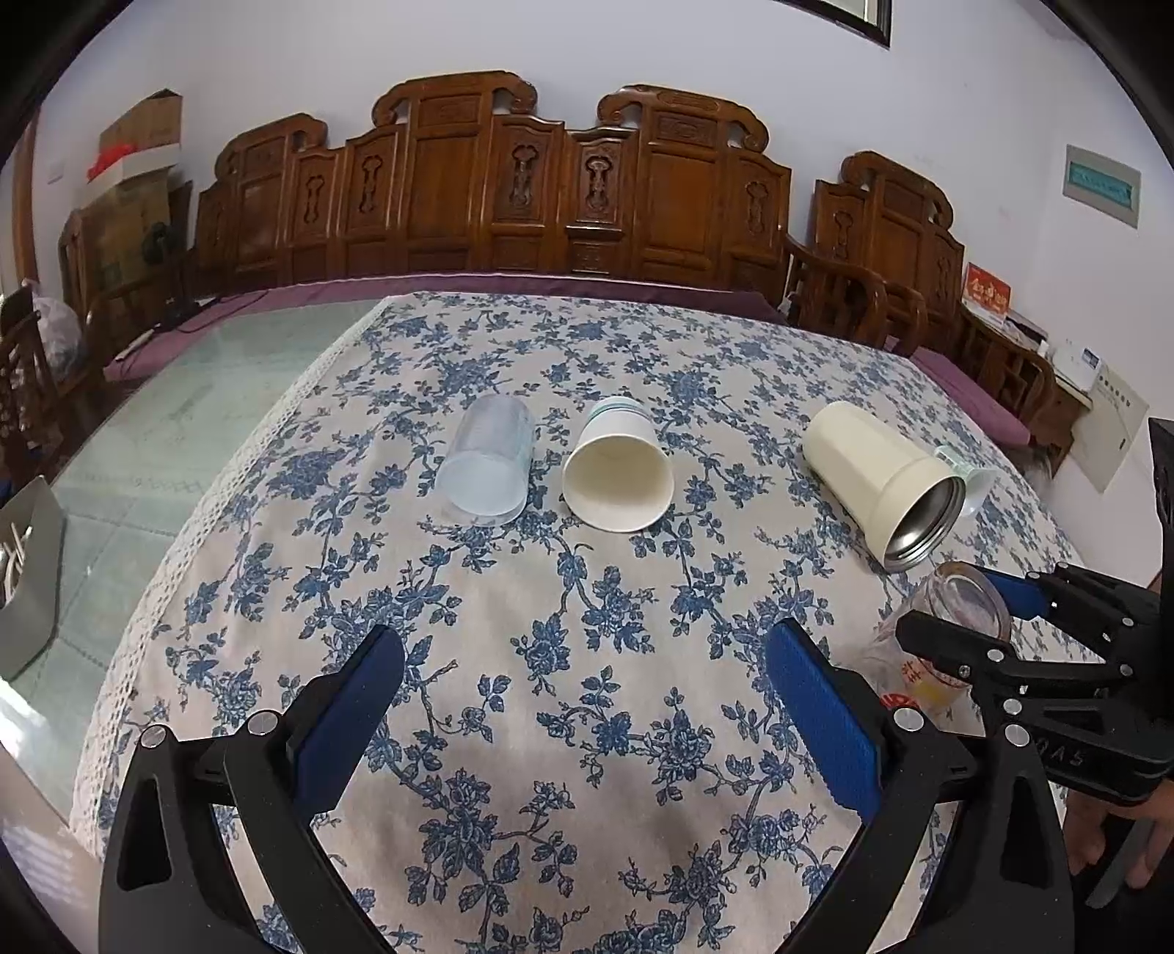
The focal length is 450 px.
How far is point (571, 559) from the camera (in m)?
0.274
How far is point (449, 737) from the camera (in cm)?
18.4
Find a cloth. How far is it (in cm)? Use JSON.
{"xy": [585, 766], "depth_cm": 18.1}
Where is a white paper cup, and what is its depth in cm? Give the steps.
Location: (617, 475)
Edges: (576, 445), (673, 491)
Size in the image = sqrt((673 - 576)^2 + (491 - 445)^2) = 107 px
Real size ≈ 6.7 cm
Depth = focal length * real size / size in the image = 450 * 6.7 / 107 = 28.2 cm
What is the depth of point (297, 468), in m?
0.309
